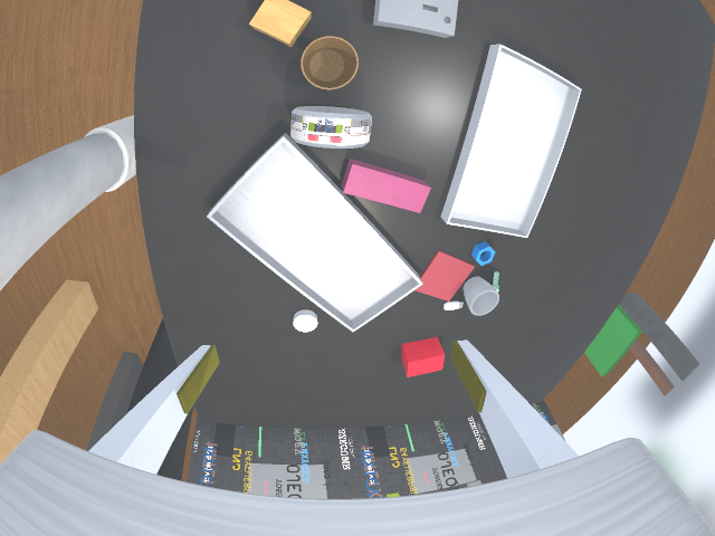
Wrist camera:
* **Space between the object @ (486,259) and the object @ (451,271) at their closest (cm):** 1.0
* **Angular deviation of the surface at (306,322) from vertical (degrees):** 90
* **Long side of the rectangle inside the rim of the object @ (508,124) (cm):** 25.0
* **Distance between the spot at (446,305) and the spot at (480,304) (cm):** 6.2
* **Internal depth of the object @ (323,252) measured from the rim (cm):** 2.0
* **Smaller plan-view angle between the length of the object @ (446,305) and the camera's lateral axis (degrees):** 1
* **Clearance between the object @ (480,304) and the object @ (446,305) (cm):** 1.2
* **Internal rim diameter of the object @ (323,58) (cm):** 5.2
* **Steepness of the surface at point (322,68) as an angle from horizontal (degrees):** 0
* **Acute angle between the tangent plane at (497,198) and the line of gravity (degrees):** 90
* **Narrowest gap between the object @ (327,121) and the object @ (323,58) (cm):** 2.2
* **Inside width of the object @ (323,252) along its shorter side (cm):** 13.2
